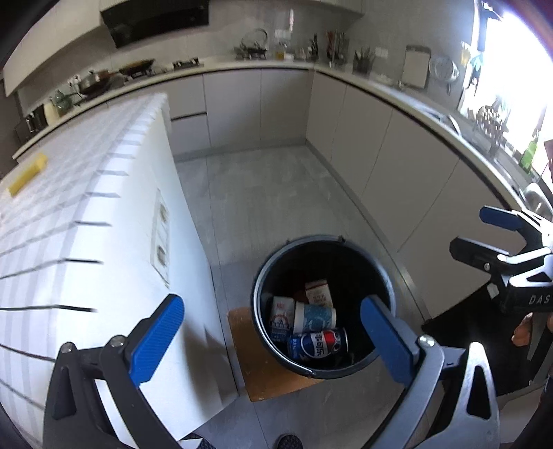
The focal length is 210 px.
Operator: Order the black bin at column 323, row 307 and the Pepsi can at column 320, row 344 by distance to the camera: which is closest?
Robot: The Pepsi can
Operator: Between the white tabletop at column 103, row 213 and the spot at column 358, row 231, which is at greater depth?
Robot: The spot at column 358, row 231
Operator: I want to know how far the spot at column 314, row 141 is from the camera. (in cm)
Robot: 166.0cm
Operator: Of the brown board at column 256, row 362 and the spot at column 253, row 212, which has the smaller depth?
Robot: The brown board at column 256, row 362
Operator: distance from camera to the spot at column 181, row 359? (in cm)
Robot: 27.8cm
Operator: Going by depth from the camera, is the spot at column 350, row 188 the nearer one relative to the spot at column 303, row 373? True or false?
Robot: False
Operator: Work out how far the spot at column 271, row 125 is from the camera's viewpoint. (in cm)
Robot: 162.0cm
